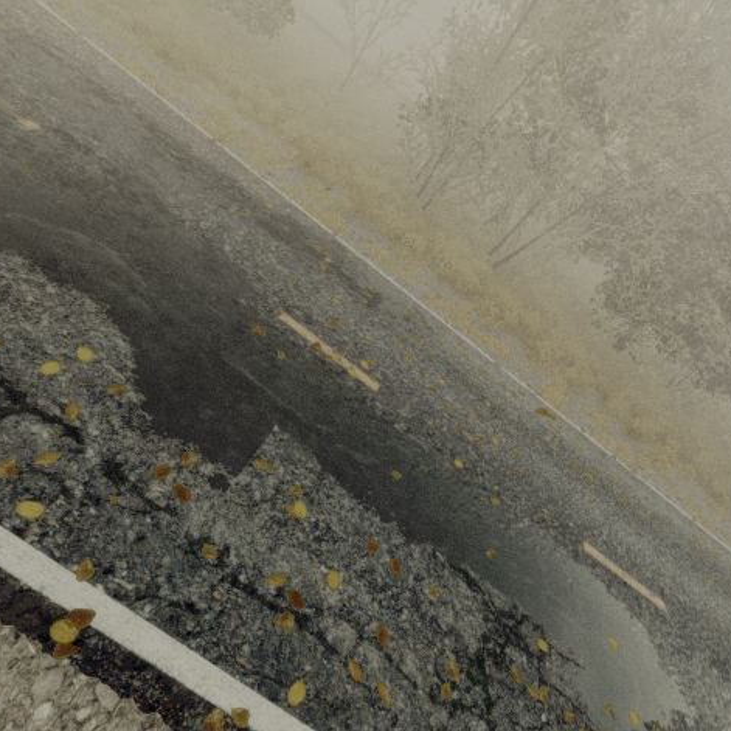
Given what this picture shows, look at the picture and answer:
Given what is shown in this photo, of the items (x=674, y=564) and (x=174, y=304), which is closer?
(x=174, y=304)

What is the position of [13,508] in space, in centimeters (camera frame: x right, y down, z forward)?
(-213, 85, 328)

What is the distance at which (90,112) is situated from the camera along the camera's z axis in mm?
6906

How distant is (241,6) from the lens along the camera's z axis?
1456 cm

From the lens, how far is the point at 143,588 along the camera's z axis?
3.37m

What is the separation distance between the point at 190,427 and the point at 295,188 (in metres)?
6.93

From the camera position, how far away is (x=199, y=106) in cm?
1022

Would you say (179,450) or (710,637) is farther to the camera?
(710,637)

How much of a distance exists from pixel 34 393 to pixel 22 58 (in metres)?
5.75

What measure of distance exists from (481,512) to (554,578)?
1121 millimetres

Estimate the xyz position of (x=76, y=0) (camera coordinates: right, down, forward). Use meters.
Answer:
(-5.90, -7.55, 10.31)

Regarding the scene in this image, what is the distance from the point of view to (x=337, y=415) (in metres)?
5.49

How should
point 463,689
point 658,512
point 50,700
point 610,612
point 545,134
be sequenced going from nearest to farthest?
point 50,700, point 463,689, point 610,612, point 658,512, point 545,134

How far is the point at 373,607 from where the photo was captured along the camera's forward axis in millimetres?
4171

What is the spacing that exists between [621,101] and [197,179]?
1144cm

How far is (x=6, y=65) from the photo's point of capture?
6471 millimetres

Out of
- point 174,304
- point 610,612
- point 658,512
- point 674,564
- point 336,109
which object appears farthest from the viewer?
point 336,109

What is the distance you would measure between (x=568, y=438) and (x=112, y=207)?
8.00 m

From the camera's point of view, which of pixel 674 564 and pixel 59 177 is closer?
pixel 59 177

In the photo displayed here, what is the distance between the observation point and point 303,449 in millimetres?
4874

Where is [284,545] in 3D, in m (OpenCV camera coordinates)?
(-0.62, 1.41, 4.10)

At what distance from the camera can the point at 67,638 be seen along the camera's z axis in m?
3.05

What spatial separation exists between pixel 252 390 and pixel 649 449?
11142mm
